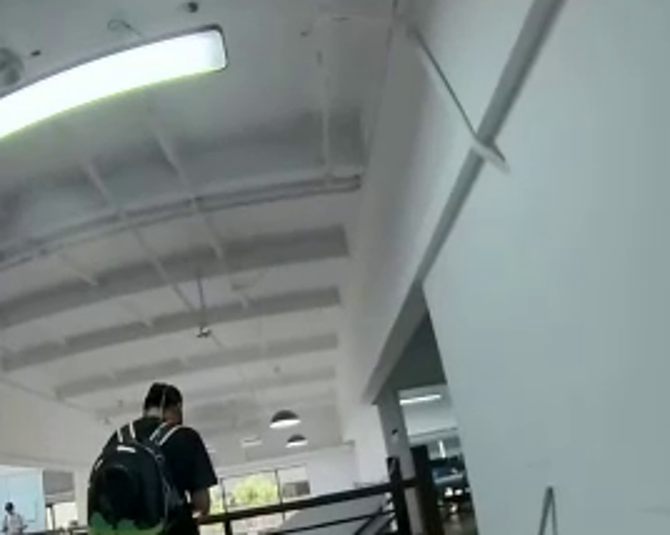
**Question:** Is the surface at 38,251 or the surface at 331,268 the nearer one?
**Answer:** The surface at 38,251 is closest.

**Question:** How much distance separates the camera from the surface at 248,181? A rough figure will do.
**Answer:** The surface at 248,181 sits about 2.9 meters away.

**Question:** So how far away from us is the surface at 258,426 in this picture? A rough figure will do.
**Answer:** 4.5 meters, roughly.

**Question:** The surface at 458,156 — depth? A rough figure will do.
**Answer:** 1.4 meters.

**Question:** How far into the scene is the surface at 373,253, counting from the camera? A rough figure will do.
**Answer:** It's 3.0 meters away.

